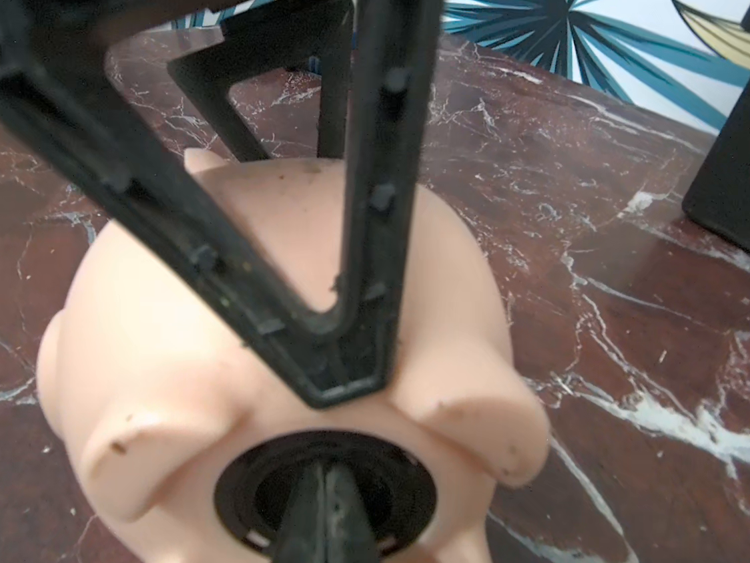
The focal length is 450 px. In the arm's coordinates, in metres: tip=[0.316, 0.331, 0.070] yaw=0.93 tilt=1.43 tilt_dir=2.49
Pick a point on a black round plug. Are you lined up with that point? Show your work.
Black round plug: pixel (239, 501)
Where the gripper would land, going straight down: (324, 483)
Gap right in the image: about -0.017 m
Gap up in the image: about -0.007 m
Image right, in the arm's axes = (cos(yaw), sin(yaw)) = (cos(0.93), sin(0.93)) = (0.598, 0.802)
Image up, in the arm's axes = (-sin(yaw), cos(yaw)) = (-0.802, 0.598)
Move = gap right * image right + gap up * image up = -0.017 * (0.598, 0.802) + (-0.007) * (-0.802, 0.598) = (-0.005, -0.018) m
Target = tip + move = (0.316, 0.331) + (-0.005, -0.018) = (0.311, 0.313) m
Length of the move = sqrt((-0.005)^2 + (-0.018)^2) = 0.019 m
Lined up (within 0.02 m)? 0.019 < 0.02, so yes
